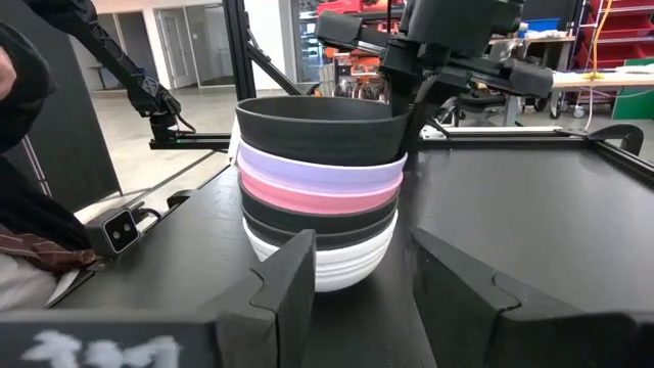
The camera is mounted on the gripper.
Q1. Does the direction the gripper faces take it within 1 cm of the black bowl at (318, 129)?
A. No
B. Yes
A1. A.

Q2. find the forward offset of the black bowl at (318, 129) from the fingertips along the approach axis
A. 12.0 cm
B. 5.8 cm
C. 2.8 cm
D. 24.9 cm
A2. A.

